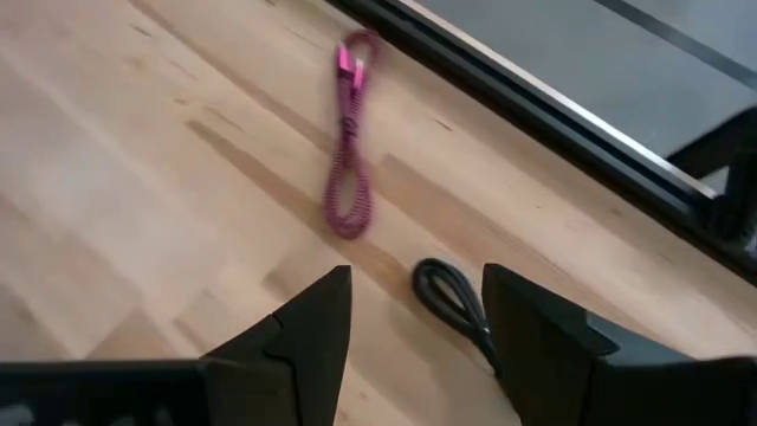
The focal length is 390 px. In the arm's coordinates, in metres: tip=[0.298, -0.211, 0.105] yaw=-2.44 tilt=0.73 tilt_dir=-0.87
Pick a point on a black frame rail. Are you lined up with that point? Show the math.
Black frame rail: pixel (655, 189)
Going straight down, the gripper lands at: (406, 320)
Gap right in the picture ≈ 0.153 m
Gap up in the picture ≈ 0.076 m
Picture right, in the arm's axes = (cos(yaw), sin(yaw)) = (cos(-2.44), sin(-2.44)) = (-0.764, -0.645)
Picture up, in the arm's axes = (-sin(yaw), cos(yaw)) = (0.645, -0.764)
Move = gap right · picture right + gap up · picture up = 0.153 · (-0.764, -0.645) + 0.076 · (0.645, -0.764) = (-0.068, -0.157) m
Goal = tip + move = (0.298, -0.211) + (-0.068, -0.157) = (0.230, -0.368) m
Distance to move = √((-0.068)² + (-0.157)²) = 0.171 m
Lined up (within 0.02 m)? 0.171 ≥ 0.02, so no
